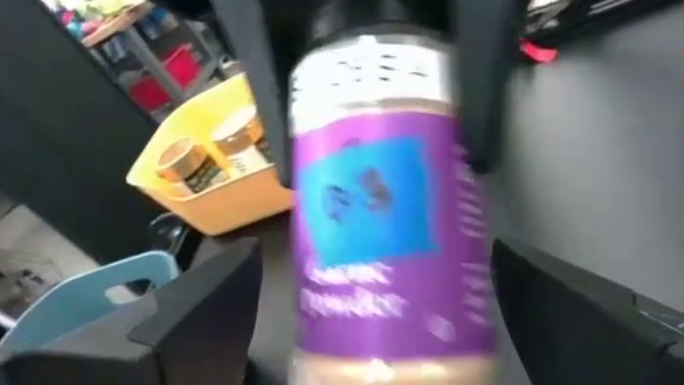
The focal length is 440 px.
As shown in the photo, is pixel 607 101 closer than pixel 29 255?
Yes

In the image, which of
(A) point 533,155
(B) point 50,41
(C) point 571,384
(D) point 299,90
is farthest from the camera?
(B) point 50,41

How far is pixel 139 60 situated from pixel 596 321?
324.1 centimetres

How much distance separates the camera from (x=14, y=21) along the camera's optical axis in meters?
1.41

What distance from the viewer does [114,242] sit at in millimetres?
1636

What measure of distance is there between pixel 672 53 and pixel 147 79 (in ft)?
10.40

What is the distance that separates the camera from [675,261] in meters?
0.27

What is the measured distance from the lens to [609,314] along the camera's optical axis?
0.07 metres

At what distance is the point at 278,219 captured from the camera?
51.7 centimetres

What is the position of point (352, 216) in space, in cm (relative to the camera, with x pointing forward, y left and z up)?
(8.8, -0.2, -0.5)

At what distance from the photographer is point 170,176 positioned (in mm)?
512

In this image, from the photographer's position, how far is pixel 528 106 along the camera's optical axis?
444mm

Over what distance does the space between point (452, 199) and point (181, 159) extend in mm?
466

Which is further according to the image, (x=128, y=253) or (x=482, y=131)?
(x=128, y=253)

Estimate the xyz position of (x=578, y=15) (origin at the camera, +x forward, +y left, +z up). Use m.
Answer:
(0.483, -0.264, 0.197)

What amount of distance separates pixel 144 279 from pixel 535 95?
0.42 meters

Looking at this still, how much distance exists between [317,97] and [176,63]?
135.41 inches

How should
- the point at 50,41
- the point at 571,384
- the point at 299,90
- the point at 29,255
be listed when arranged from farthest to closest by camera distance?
the point at 29,255 > the point at 50,41 > the point at 299,90 > the point at 571,384

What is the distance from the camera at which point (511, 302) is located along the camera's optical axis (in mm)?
97

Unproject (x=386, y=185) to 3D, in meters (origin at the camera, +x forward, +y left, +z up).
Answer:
(0.087, -0.009, 0.001)

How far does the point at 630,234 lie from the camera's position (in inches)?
11.80

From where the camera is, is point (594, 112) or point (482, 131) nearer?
point (482, 131)

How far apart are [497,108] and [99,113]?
1820 mm
